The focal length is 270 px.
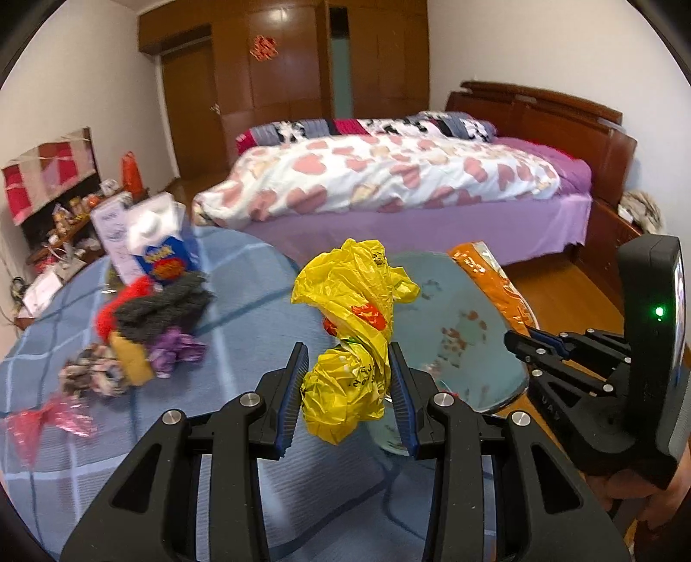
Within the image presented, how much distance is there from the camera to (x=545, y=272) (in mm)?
1209

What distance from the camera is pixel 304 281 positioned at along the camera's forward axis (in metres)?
0.129

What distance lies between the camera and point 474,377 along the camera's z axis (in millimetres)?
346

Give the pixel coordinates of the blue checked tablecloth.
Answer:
(37, 373)

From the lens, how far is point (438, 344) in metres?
0.403

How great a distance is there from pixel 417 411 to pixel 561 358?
146 mm

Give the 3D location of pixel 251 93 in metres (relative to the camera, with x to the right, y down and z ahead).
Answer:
(-1.101, -2.220, 2.380)

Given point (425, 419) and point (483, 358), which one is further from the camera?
point (483, 358)

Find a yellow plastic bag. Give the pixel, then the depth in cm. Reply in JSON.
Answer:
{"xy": [354, 311], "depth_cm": 11.2}

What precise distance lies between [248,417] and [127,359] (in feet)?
0.718

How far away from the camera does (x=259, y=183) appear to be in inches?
28.14

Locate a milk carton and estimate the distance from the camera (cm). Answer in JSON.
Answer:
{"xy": [162, 247], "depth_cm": 26.1}

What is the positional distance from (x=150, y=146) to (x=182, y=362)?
11.867ft

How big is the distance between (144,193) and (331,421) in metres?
2.297

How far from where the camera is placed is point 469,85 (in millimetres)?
1932

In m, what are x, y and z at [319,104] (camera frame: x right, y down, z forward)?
(-0.314, -2.156, 2.667)

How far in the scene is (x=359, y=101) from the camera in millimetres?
2786

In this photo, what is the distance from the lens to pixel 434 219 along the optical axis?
83.1cm

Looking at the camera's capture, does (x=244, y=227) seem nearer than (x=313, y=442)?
No

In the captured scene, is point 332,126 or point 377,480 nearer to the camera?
point 377,480
